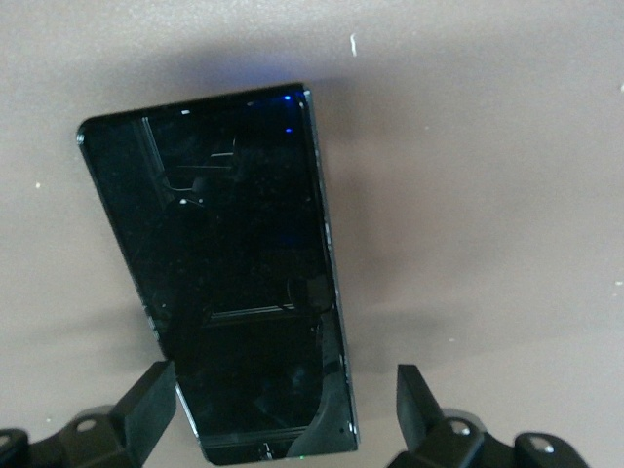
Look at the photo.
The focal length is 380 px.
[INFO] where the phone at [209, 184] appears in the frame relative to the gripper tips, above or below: above
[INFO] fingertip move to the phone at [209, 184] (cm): left: 2.2; up: 8.0; back: 3.8
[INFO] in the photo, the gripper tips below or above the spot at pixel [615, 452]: above
